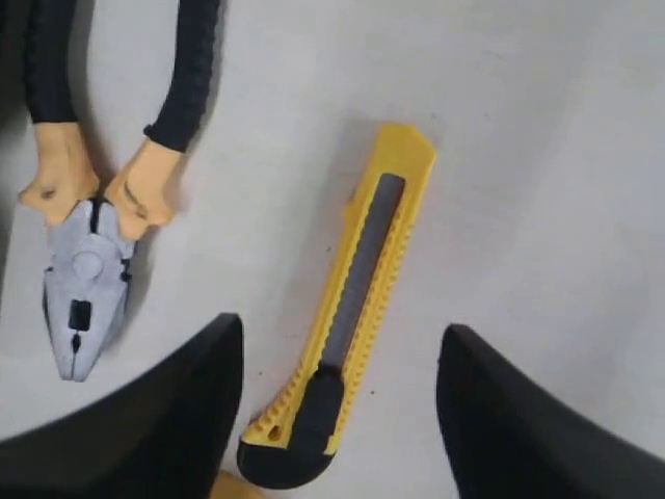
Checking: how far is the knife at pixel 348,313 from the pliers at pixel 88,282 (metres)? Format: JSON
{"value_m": 0.089}

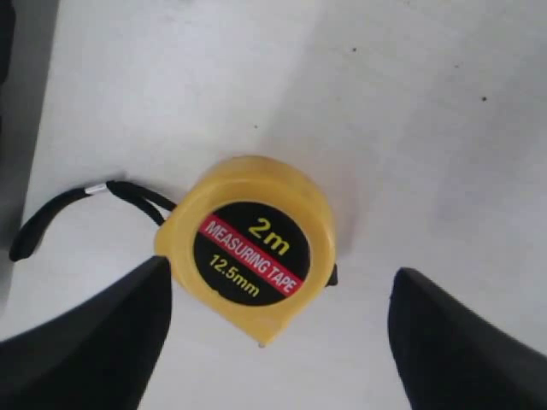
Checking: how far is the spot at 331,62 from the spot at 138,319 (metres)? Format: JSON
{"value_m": 0.095}

